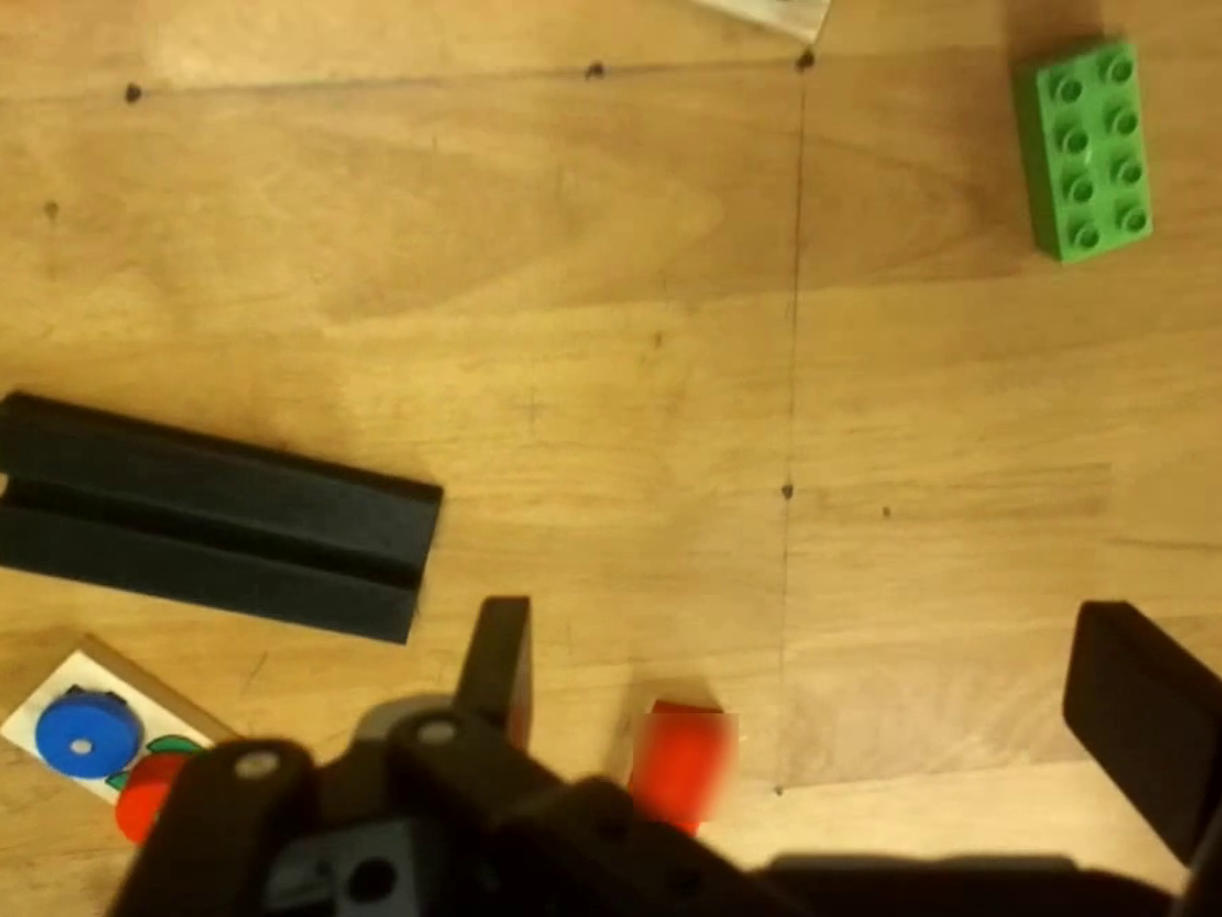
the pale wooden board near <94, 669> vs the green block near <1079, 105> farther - The pale wooden board.
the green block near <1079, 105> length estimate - 63 millimeters.
